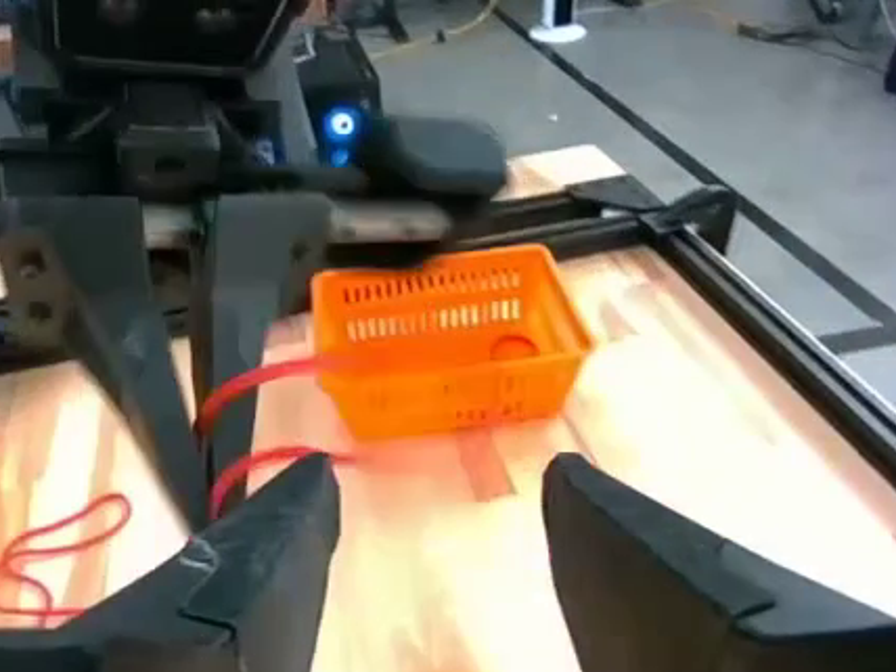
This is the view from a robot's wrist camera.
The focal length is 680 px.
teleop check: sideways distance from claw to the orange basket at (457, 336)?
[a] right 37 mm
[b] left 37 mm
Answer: a
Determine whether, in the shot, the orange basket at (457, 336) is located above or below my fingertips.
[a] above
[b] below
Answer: a
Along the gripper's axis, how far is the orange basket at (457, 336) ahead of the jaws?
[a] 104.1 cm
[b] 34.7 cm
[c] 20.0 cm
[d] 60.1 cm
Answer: b
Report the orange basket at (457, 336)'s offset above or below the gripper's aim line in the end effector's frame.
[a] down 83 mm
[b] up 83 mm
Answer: a
